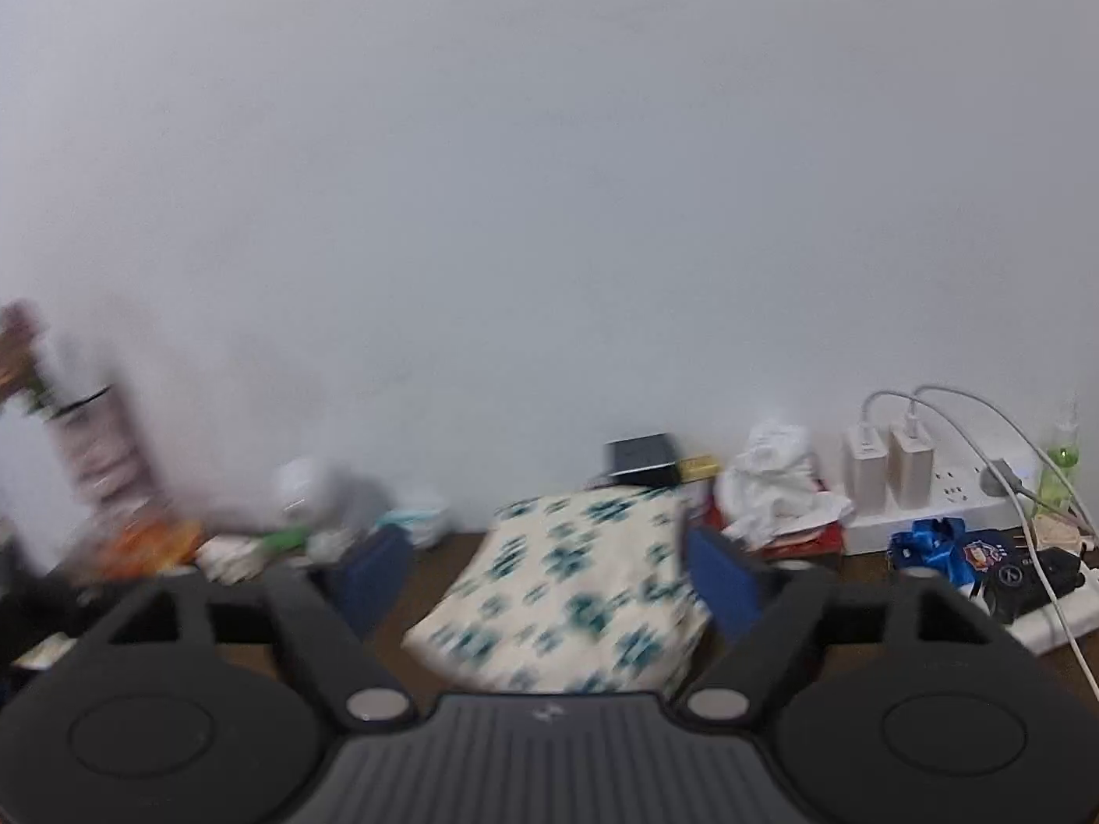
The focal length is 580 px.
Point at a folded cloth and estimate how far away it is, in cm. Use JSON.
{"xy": [574, 591], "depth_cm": 35.1}
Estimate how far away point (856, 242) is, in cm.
38.2
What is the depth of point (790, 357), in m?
0.435
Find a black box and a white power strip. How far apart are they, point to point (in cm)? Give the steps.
Black box: at (641, 458), depth ≈ 46.0 cm
White power strip: at (941, 497), depth ≈ 38.3 cm
Offset across the image ≈ 24.2 cm
Depth offset = 46.0 - 38.3 = 7.7 cm
Straight-line distance = √(offset across the image² + depth offset²) = √(24.2² + 7.7²) = 25.4 cm
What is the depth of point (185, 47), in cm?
46.4
